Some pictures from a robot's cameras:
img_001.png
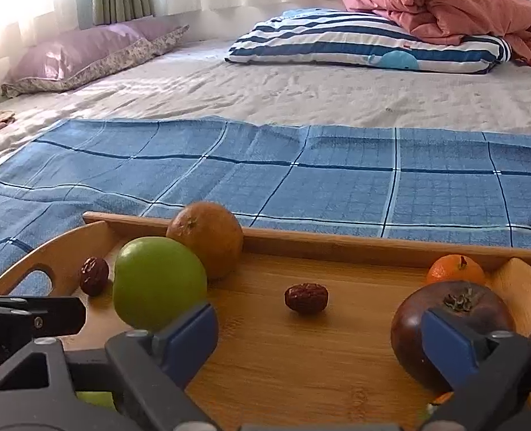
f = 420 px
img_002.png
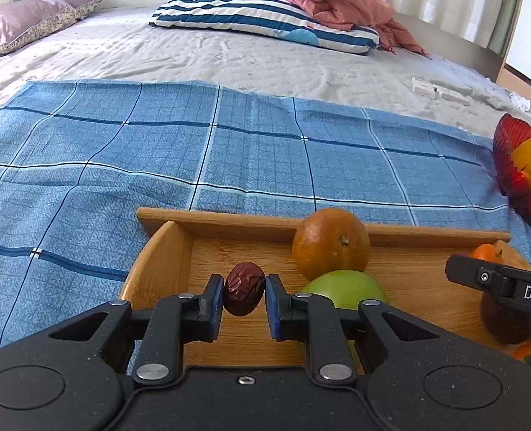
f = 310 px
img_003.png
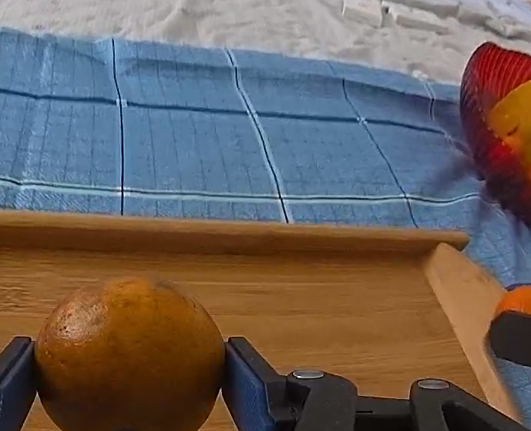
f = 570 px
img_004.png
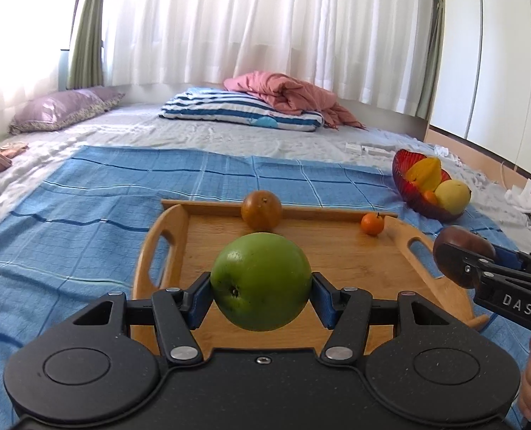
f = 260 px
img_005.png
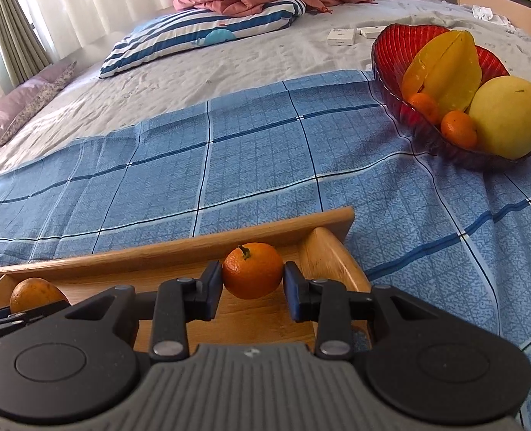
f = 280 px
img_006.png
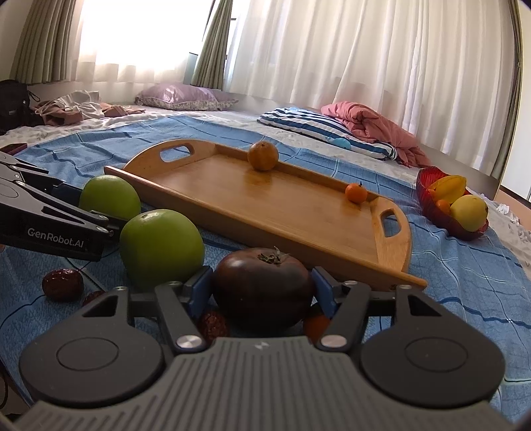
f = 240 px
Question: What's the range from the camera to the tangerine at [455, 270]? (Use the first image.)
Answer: 0.238 m

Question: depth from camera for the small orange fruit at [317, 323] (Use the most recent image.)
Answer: 0.116 m

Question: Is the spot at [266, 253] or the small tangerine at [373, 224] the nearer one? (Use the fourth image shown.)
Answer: the spot at [266, 253]

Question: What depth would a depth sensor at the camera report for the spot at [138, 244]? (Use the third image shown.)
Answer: 0.304 m

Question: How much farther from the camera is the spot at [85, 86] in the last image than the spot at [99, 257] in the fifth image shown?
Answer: 0.672 m

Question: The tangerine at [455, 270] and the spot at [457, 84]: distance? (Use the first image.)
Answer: 0.661 m

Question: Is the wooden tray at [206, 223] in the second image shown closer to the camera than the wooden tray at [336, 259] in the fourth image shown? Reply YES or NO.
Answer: YES

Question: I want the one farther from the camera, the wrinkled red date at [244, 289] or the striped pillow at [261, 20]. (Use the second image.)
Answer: the striped pillow

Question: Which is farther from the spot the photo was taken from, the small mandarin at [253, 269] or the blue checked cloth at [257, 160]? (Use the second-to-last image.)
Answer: the blue checked cloth

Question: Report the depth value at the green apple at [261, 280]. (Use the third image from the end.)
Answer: 0.119 m

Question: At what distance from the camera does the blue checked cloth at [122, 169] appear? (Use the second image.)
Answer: 0.267 m

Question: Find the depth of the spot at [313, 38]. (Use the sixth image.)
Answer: 1.434 m

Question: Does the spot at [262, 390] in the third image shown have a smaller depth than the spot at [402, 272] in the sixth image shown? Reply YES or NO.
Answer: YES

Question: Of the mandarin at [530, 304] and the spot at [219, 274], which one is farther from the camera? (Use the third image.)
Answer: the spot at [219, 274]

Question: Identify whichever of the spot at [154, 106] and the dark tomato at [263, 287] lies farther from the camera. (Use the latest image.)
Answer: the spot at [154, 106]

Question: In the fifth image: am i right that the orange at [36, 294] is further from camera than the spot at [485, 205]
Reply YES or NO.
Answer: NO

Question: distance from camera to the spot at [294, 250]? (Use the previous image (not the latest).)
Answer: 0.199 m

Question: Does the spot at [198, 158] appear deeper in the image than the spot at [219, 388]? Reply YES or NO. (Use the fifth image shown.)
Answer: YES

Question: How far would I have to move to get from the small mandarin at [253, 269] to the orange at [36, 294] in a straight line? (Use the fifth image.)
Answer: 0.161 m

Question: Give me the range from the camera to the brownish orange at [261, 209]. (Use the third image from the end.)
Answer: 0.327 m

